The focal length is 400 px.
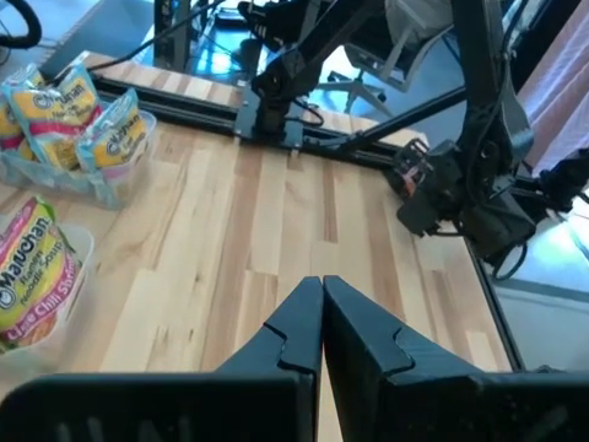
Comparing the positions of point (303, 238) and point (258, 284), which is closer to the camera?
point (258, 284)

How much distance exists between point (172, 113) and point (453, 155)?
49.0 cm

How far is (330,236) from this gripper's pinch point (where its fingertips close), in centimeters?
51.9

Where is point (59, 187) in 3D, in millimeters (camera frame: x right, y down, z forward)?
(-314, -45, 519)

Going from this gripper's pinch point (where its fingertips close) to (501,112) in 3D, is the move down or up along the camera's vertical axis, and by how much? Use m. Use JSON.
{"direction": "up", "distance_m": 0.143}

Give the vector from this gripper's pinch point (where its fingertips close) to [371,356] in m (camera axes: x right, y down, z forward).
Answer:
(0.005, 0.002, -0.045)

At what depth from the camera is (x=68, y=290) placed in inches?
14.74

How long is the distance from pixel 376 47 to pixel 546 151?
1614 mm

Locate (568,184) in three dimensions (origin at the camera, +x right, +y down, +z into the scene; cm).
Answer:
(57.3, -7.6, 84.0)

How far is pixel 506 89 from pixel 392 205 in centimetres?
30.9

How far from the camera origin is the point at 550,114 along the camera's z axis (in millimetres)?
2839

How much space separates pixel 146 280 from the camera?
47.8cm

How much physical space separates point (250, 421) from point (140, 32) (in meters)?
2.920

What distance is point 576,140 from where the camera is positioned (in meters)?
2.727

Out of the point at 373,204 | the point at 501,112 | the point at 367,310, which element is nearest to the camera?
the point at 367,310

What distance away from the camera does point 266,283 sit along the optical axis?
526 mm

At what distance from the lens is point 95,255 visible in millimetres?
482

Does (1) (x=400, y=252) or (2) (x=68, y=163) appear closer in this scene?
(2) (x=68, y=163)

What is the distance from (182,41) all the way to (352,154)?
167.7cm

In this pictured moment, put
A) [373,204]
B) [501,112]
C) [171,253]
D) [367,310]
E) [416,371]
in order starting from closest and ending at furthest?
[416,371] < [367,310] < [501,112] < [171,253] < [373,204]

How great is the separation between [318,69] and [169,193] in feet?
0.985

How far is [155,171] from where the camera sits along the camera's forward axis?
2.059 ft

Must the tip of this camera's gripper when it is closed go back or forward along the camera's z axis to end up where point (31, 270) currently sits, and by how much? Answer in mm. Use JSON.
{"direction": "forward", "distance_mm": 240}

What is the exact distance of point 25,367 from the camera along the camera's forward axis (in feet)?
1.141

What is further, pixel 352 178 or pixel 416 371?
pixel 352 178

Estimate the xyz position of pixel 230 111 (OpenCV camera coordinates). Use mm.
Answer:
(-124, -211, 762)

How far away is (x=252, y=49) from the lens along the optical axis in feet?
7.468
